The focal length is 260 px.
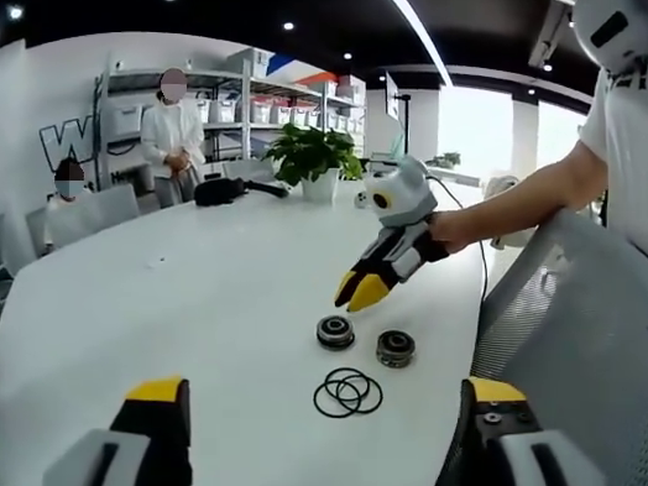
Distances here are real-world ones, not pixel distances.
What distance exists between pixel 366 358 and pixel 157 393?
0.226 m

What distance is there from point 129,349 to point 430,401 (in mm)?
363

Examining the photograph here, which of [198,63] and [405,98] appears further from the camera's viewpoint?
[198,63]

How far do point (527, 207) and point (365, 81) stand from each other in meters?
5.999

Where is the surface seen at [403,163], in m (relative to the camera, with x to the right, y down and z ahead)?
(0.094, -0.096, 0.292)

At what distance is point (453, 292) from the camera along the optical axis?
377 mm

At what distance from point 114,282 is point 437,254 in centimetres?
59.6

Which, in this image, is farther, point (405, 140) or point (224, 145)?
point (224, 145)

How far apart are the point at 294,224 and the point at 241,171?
121.7 cm

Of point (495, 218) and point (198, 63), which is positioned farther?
point (198, 63)

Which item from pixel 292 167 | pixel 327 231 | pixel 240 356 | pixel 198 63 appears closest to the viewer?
pixel 240 356

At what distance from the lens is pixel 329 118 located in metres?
3.703

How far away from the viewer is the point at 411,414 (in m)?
0.187

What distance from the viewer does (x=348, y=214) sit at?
0.805 metres

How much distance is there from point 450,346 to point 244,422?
9.45 inches

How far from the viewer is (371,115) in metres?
5.517

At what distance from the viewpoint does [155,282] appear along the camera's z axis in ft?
1.351

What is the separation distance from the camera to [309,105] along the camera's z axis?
3765 mm

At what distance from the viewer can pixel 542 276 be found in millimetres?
252

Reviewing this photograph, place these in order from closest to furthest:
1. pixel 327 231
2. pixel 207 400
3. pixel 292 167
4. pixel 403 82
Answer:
pixel 207 400, pixel 327 231, pixel 292 167, pixel 403 82

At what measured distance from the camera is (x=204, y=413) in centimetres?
18.6

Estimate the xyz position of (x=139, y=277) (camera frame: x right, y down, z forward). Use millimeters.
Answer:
(-376, 62, 429)

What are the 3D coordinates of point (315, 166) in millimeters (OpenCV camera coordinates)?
(-30, -272, 898)
